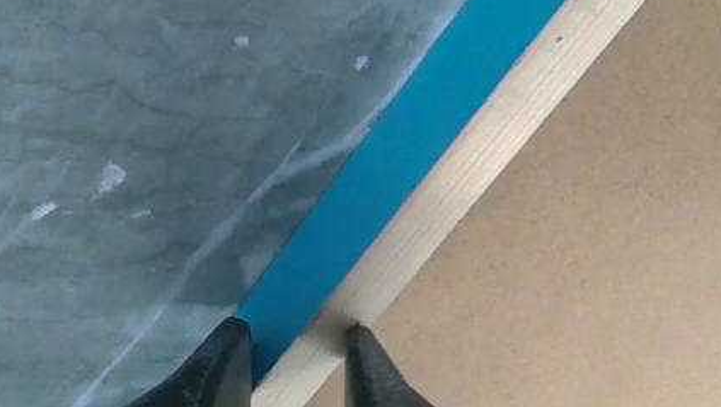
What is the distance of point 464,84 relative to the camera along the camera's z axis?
0.438ft

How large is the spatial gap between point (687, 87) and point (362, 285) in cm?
8.0

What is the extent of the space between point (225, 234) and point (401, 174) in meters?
0.037

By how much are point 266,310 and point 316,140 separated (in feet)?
0.124

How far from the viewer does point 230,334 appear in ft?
0.426

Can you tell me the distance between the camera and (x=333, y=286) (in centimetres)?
14.4

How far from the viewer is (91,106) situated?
119 mm

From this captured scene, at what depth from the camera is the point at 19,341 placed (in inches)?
5.53

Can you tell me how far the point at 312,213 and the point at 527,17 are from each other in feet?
0.179

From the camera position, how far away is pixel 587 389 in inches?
8.74

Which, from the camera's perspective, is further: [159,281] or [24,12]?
[159,281]

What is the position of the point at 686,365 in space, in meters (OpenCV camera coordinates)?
(0.104, 0.052, 0.236)

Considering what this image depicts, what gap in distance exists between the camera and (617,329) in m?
0.207

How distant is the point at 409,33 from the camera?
13.6 cm

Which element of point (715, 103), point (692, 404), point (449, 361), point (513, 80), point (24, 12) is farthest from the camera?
point (692, 404)

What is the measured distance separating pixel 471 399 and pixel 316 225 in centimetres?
8.4

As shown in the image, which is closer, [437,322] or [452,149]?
[452,149]

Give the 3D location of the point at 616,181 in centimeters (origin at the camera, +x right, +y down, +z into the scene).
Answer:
(5.7, -0.5, 16.8)

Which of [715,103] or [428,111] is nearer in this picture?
[428,111]

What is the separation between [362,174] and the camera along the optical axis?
143 millimetres

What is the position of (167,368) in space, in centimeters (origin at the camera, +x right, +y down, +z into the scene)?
(-4.3, 3.7, 16.1)

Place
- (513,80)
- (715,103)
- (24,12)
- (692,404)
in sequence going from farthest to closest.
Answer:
(692,404) > (715,103) > (513,80) > (24,12)

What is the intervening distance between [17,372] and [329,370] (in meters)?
0.064
